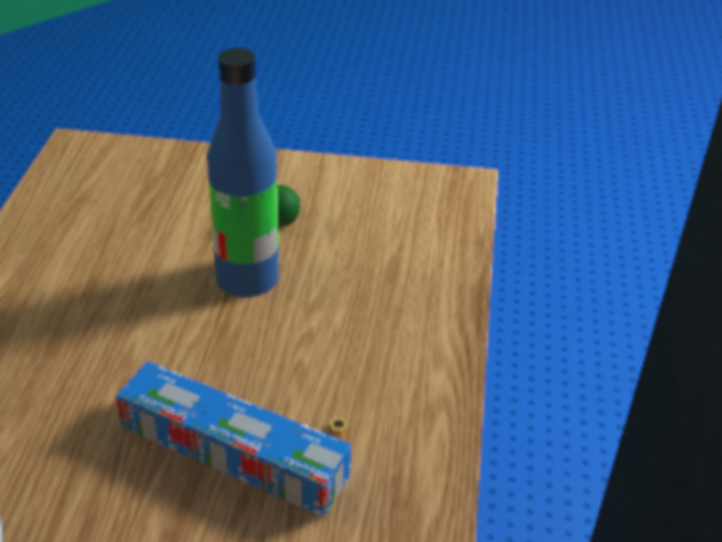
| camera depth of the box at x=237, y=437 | 74.6 cm |
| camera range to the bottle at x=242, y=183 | 84.0 cm |
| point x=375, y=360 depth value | 86.8 cm |
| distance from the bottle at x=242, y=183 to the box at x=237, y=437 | 21.8 cm |
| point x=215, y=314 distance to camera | 90.3 cm |
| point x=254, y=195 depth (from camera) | 85.1 cm |
